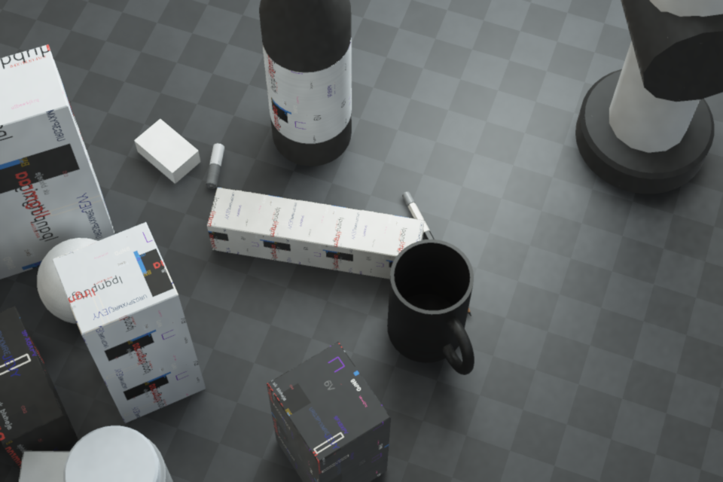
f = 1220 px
**Camera-to-box at [309, 233] range (cm)?**
about 107.0 cm

**What's the range from the camera to the block at [167, 151] (cm)?**
about 114.1 cm

**Which is farther from the spot the photo was taken from, the point at [69, 80] or the point at [263, 36]?**
the point at [69, 80]

**At what distance from the camera does the mug at [431, 288] appear (cm)?**
about 108.1 cm

**Need the closer of the point at [27, 215] and the point at [5, 29] to the camera.**
the point at [27, 215]

**What is the depth value of the point at [675, 376] (cm)?**
about 106.0 cm

**how far the point at [27, 215] from the block at [167, 151]
Give it in cm.**
about 16.3 cm

**Q: distance between the mug at [431, 288] and the box at [309, 233] (cm)?**
about 11.8 cm

